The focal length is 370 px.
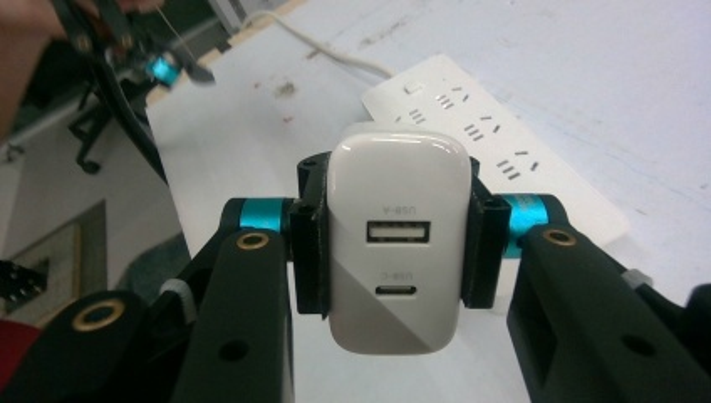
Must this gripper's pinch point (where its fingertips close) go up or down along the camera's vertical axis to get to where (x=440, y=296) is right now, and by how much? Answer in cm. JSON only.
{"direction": "down", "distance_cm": 1.8}

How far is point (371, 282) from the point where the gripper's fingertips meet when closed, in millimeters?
24

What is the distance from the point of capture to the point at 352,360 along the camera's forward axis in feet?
0.747

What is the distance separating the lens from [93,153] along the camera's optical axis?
1.718 meters

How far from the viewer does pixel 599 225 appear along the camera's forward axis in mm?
197

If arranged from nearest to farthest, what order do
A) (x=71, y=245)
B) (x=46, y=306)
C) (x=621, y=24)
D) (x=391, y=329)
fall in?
(x=391, y=329)
(x=621, y=24)
(x=46, y=306)
(x=71, y=245)

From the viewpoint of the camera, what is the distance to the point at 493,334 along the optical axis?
210mm

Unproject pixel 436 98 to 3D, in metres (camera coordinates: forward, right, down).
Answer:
(0.295, 0.066, -0.083)

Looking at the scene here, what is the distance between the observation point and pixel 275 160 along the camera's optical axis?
0.360 metres

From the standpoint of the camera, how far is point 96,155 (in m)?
1.705

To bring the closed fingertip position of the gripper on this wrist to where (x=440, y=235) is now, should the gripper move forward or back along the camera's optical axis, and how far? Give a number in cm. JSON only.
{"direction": "back", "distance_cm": 2.2}

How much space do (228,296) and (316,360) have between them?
195mm

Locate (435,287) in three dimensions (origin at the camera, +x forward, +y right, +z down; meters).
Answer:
(0.094, 0.021, 0.022)

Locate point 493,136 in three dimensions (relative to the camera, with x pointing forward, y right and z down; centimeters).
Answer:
(25.5, 9.7, -4.5)

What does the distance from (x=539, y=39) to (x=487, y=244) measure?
1.089 ft

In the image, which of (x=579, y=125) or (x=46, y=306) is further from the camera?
(x=46, y=306)

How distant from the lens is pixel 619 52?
0.299 metres

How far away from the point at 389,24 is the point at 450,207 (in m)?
0.409

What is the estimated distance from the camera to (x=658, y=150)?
242mm

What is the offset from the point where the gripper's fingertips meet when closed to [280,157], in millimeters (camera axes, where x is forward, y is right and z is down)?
(249, -82, -50)

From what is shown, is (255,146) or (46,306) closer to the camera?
(255,146)

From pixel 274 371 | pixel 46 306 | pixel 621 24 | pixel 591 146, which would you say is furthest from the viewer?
pixel 46 306

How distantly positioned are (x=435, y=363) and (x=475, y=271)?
0.145 m

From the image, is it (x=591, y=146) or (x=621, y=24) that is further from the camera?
(x=621, y=24)

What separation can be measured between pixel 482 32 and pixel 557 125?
0.150 metres

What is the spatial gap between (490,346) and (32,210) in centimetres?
205.9

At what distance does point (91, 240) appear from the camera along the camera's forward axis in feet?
4.399
